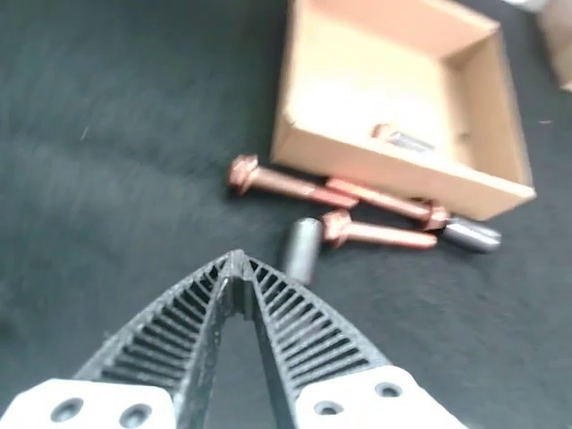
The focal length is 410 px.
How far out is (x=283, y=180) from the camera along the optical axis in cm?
22.4

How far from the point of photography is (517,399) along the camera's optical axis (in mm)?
229

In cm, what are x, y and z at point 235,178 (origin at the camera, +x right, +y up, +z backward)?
(-2.2, 1.7, -21.4)

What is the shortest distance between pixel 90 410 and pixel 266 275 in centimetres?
5.7

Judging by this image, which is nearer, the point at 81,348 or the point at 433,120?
the point at 81,348

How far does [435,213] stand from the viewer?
248mm

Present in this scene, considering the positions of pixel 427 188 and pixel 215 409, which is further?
pixel 427 188

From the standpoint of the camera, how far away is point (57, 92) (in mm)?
209

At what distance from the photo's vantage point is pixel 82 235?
184 millimetres

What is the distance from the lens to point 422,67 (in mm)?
326

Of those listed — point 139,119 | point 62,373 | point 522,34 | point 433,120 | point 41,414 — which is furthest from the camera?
point 522,34

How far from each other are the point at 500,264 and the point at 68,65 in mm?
286

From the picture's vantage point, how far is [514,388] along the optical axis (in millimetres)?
231

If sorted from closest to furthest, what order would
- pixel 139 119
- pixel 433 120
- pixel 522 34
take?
pixel 139 119
pixel 433 120
pixel 522 34

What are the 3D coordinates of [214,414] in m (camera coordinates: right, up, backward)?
(-0.026, -0.086, -0.172)

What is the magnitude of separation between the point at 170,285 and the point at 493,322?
0.630 feet

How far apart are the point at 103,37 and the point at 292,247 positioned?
161mm

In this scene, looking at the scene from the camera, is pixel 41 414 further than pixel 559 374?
No

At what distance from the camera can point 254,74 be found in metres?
0.26

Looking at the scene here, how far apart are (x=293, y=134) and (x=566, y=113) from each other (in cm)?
31.0

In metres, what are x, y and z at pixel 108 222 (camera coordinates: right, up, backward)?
(-0.079, -0.006, -0.190)

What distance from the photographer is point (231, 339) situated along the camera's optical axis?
18.7 cm

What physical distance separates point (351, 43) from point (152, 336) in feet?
0.92
